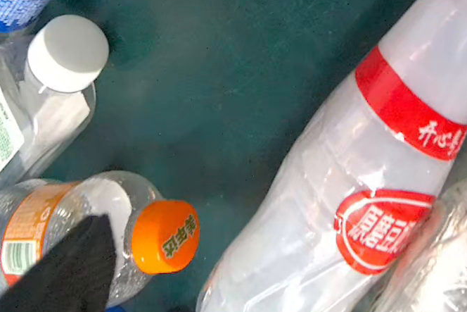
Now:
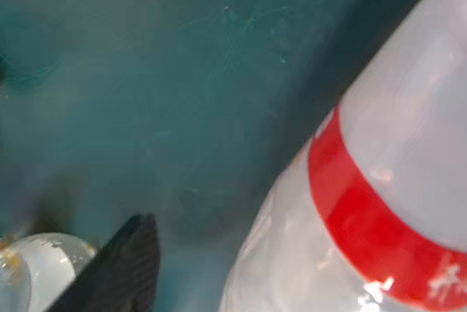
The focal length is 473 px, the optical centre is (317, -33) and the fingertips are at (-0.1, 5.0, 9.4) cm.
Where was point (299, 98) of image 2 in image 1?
[337, 59]
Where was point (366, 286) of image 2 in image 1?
[395, 135]
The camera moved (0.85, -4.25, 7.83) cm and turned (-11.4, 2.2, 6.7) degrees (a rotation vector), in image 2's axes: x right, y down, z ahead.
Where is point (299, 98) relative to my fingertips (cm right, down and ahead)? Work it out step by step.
Same point in image 1: (337, 59)
Lens distortion: small
Without the rotation = (337, 59) rotated by (11.4, -2.2, -6.7) degrees = (324, -38)
Parallax in y = -38 - 98 = -136 px
Pixels from centre = -38 - (-33) = -5 px
Depth = (focal length × move down - pixels from centre × move ahead) / parallax = (473 × (-4.25) - (-5) × 7.83) / (-136) = (-2010.25 - (-39.15)) / (-136) = -1971.1 / (-136) = 14.5 cm
Right of the camera ≈ -0.6 cm
Down from the camera ≈ 3.8 cm
From the fingertips = (right, down, depth) - fingertips = (-0.6, 3.8, 14.5) - (-0.1, 5.0, 9.4) = (-0.5, -1.2, 5.1) cm
Between the fingers? no
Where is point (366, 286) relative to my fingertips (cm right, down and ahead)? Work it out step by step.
Same point in image 1: (395, 135)
Lens distortion: small
Without the rotation = (395, 135) rotated by (11.4, -2.2, -6.7) degrees = (386, 26)
Parallax in y = 26 - 286 = -260 px
Pixels from centre = 26 - (-33) = 59 px
Depth = (focal length × move down - pixels from centre × move ahead) / parallax = (473 × (-4.25) - 59 × 7.83) / (-260) = (-2010.25 - 461.97) / (-260) = -2472.22 / (-260) = 9.5 cm
Right of the camera ≈ 1.0 cm
Down from the camera ≈ 6.0 cm
From the fingertips = (right, down, depth) - fingertips = (1.0, 6.0, 9.5) - (-0.1, 5.0, 9.4) = (1.1, 1.0, 0.1) cm
Between the fingers? yes
